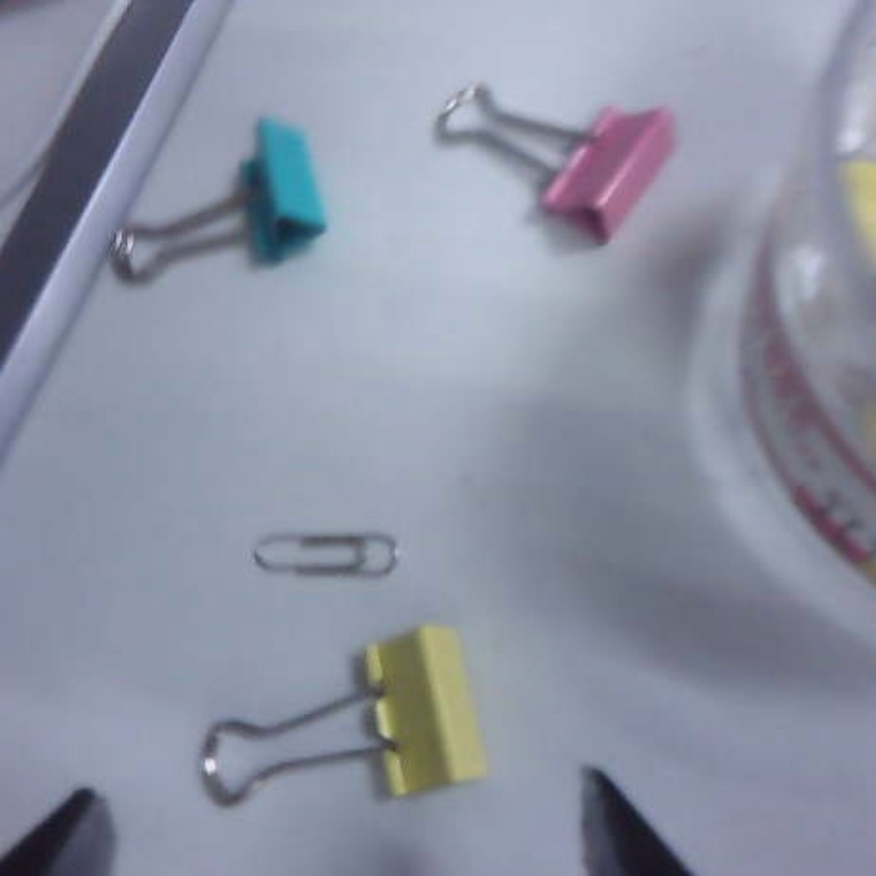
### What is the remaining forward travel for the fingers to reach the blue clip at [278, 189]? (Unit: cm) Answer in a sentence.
The forward distance from the fingertips along the gripper's pointing direction to the blue clip at [278, 189] is 11.7 centimetres.

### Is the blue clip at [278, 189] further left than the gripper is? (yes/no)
Yes.

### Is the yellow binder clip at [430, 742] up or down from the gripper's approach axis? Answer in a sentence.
For pointing at the yellow binder clip at [430, 742], the required vertical shift in gripper coordinates is down.

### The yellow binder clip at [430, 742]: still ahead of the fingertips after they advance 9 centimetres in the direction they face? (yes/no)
No.

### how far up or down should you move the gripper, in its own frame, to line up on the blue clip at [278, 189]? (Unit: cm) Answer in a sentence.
The up/down move of the end effector in its own frame that lines it up with the blue clip at [278, 189] is 4.2 centimetres up.

